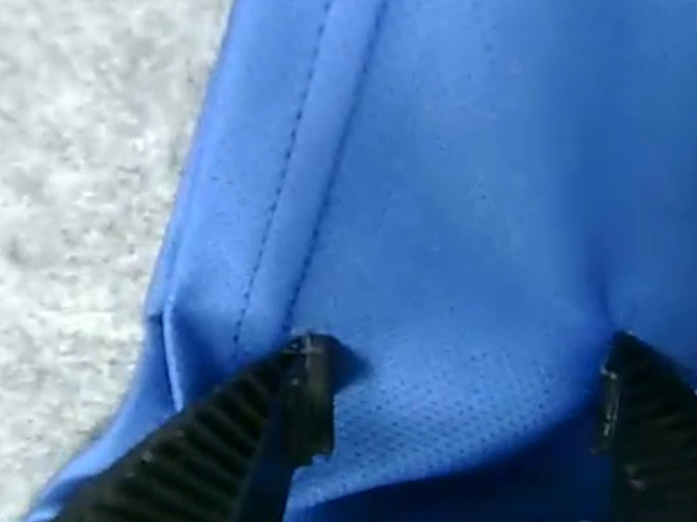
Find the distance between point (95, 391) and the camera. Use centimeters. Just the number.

12.4

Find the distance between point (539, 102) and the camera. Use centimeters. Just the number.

9.7

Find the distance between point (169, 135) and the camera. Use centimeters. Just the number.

10.3

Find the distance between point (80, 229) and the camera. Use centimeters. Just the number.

11.1

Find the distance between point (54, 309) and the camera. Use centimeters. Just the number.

11.7

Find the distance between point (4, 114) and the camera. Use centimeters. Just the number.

10.3

